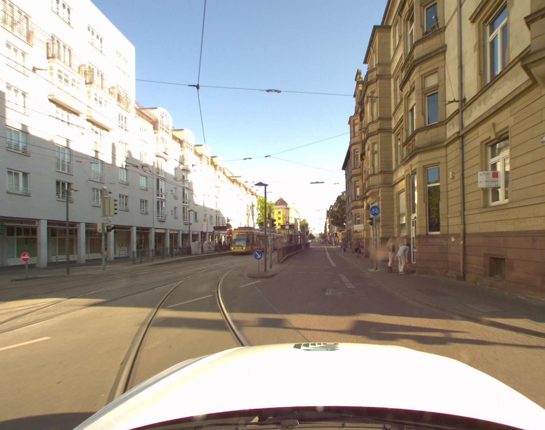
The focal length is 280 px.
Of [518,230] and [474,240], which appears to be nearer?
[518,230]

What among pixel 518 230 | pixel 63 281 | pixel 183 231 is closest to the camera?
pixel 518 230

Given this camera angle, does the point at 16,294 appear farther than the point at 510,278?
Yes

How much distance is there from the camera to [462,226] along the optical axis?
370 inches

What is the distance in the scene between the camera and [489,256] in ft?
26.1

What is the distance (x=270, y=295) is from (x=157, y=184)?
112 feet

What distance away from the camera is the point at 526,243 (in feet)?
20.5

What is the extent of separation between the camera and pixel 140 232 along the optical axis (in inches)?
1533

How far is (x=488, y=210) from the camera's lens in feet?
26.3

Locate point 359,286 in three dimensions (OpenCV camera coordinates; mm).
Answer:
(2946, 2378, 8814)

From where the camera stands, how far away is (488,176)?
8.03 meters

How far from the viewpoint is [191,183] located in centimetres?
4651

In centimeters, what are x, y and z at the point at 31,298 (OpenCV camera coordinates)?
(-555, 198, 728)

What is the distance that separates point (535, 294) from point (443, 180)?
6030mm

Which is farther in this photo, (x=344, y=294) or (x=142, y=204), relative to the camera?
(x=142, y=204)

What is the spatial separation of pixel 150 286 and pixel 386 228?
1551 cm

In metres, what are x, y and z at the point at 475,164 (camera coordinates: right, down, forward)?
(7.07, -1.74, 8.87)

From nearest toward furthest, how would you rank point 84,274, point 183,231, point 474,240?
point 474,240
point 84,274
point 183,231

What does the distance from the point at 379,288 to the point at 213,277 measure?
20.6ft

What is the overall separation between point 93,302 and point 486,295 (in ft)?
30.3

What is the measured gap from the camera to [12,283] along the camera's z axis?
1057cm

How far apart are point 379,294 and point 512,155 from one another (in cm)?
541

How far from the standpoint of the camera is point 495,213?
7.70 meters
